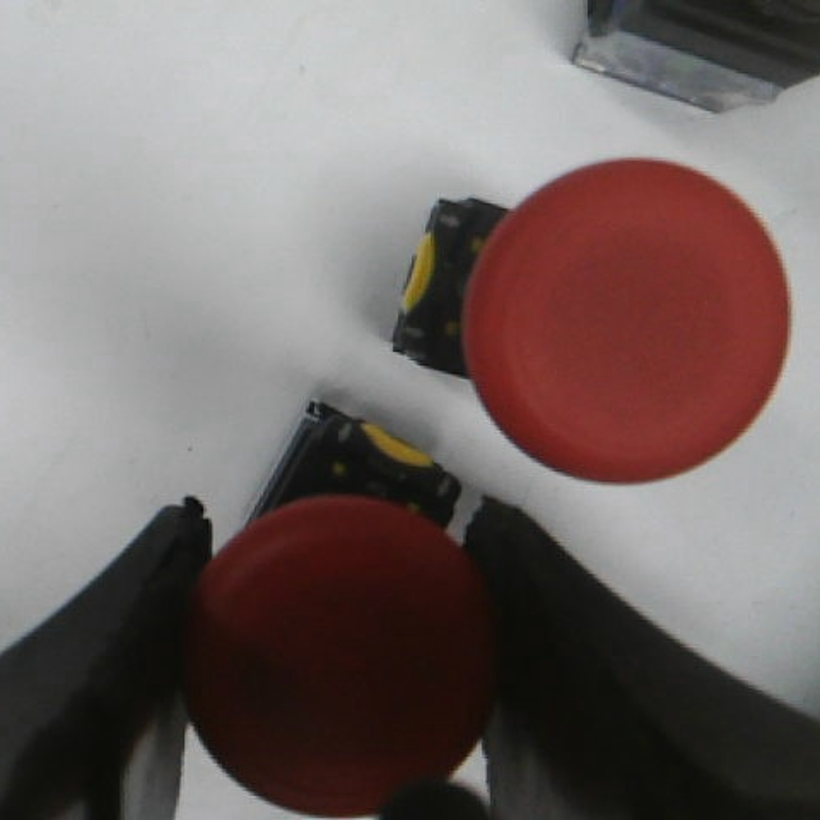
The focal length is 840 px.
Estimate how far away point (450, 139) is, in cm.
16.7
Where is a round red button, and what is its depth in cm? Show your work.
Location: (629, 299)
Edge pixels: (463, 321), (788, 321)
Span in the image = 788 - 463 = 325 px
Real span ≈ 3.8 cm
Distance = focal length · real span / span in the image = 840 · 3.8 / 325 = 9.8 cm
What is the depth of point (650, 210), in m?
0.095
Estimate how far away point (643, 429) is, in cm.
9.8
